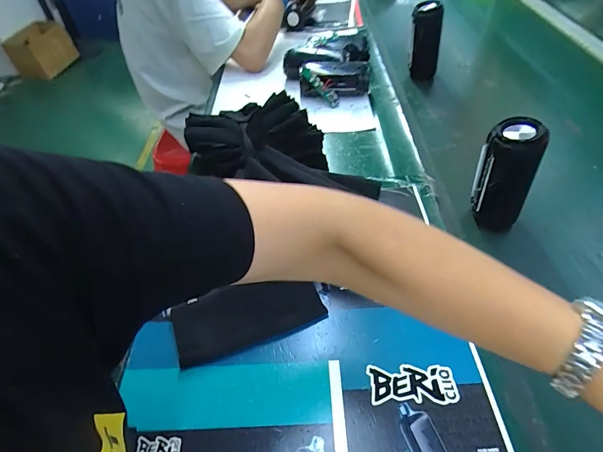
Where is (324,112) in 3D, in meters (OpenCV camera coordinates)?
(0.045, -0.227, 0.737)

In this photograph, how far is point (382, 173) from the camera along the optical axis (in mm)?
601

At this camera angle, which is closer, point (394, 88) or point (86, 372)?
point (86, 372)

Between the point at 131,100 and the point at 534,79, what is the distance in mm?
1869

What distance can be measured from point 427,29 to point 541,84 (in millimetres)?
254

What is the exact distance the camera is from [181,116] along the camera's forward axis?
97.4 cm

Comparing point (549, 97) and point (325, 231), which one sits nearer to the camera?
point (325, 231)

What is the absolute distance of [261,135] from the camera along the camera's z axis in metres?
0.540

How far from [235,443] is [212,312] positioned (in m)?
0.148

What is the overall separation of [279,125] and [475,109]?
1.390 feet

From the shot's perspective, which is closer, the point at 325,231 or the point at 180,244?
the point at 180,244

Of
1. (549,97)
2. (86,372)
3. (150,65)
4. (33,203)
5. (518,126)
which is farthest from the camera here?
(150,65)

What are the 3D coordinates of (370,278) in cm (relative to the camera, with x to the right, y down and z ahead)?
(5.2, 4.0, 27.9)

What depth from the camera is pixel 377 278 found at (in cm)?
27.5

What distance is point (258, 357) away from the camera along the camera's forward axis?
40.2cm

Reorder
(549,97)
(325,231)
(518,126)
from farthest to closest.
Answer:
(549,97) > (518,126) > (325,231)

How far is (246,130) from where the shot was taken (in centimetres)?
56.0

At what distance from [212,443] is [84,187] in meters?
0.283

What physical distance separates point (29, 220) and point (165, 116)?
0.901m

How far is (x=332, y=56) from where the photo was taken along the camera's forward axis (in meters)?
0.725

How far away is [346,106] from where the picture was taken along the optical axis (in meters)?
0.727

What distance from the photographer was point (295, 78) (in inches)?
31.41

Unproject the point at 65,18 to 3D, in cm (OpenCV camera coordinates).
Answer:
(-121.6, -106.9, 190.6)
